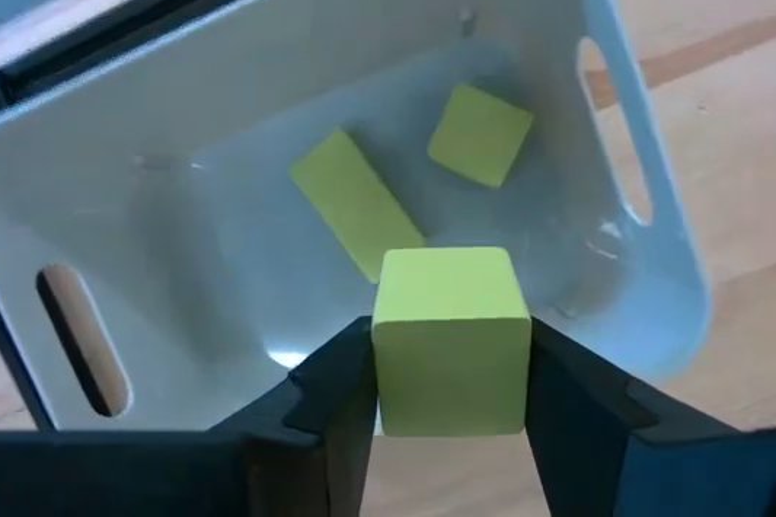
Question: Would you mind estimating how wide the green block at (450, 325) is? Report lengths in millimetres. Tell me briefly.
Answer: Somewhere near 30 mm.

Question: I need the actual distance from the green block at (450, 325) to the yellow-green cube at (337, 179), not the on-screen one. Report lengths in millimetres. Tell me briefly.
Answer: They're about 117 mm apart.

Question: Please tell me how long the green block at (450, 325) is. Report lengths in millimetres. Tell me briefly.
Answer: I'd guess 42 mm.

